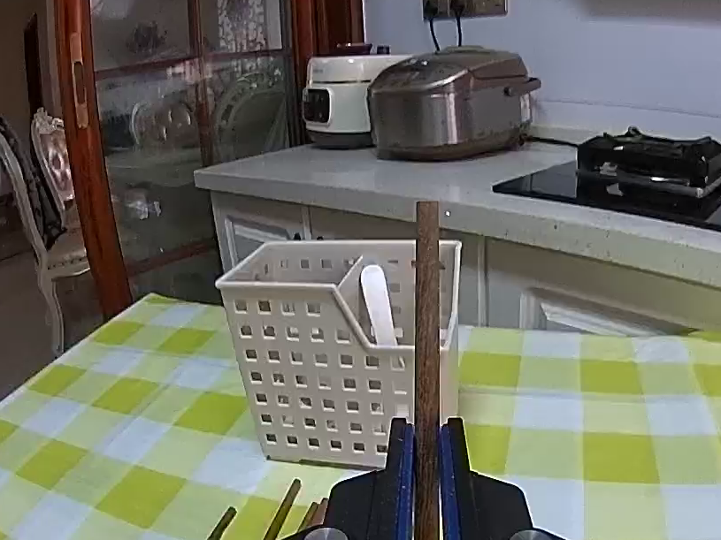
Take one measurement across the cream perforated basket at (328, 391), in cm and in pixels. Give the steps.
Real size: about 16.2 cm
Opposite edges: (315, 241), (315, 461)
Size in the image = 461 - 241 = 220 px
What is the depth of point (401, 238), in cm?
83.2
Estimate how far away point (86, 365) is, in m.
0.536
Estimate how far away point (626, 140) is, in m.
0.793
